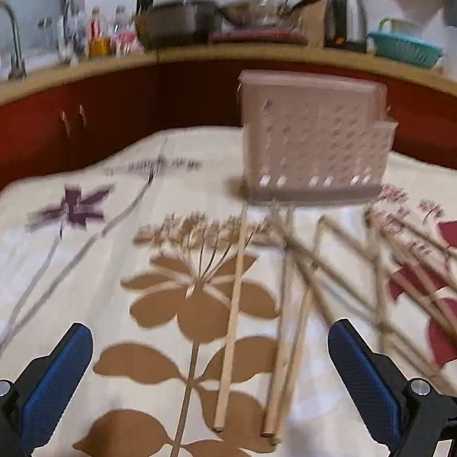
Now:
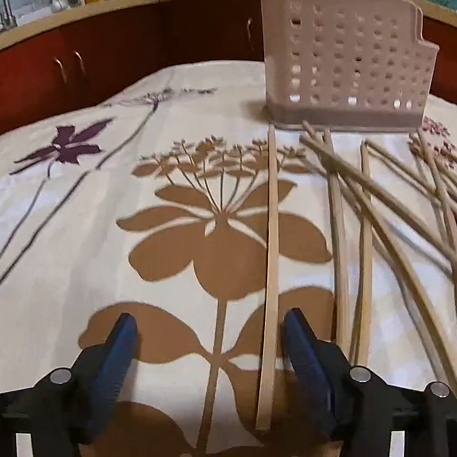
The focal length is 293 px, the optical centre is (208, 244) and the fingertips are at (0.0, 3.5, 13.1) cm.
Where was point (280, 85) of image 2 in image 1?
[254, 169]
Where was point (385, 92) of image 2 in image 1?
[344, 171]
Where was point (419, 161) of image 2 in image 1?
[370, 231]
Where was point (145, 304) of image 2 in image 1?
[142, 344]
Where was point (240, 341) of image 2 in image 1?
[207, 371]
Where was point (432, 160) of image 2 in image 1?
[378, 231]
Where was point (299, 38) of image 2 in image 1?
[270, 130]
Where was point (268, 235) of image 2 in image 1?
[232, 297]
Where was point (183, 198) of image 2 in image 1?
[171, 266]
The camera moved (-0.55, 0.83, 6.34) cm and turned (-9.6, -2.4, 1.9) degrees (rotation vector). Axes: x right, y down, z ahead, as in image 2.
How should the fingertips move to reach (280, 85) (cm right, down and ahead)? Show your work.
Same point in image 1: (254, 169)
Lens distortion: too large to triangulate
Depth ~ 22.4 cm
Right of the camera ~ 6.4 cm
Down from the camera ~ -14.0 cm
From the fingertips = (right, down, depth) - fingertips = (6.4, -14.0, 22.4) - (0.0, 3.5, 13.1) = (6.4, -17.5, 9.3) cm
Between the fingers? no
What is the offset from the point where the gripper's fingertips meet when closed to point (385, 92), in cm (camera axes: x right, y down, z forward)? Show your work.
Same point in image 1: (344, 171)
Lens distortion: too large to triangulate
Depth ~ 21.4 cm
Right of the camera ~ 17.0 cm
Down from the camera ~ -14.6 cm
From the fingertips = (right, down, depth) - fingertips = (17.0, -14.6, 21.4) - (0.0, 3.5, 13.1) = (17.0, -18.1, 8.3) cm
Between the fingers? no
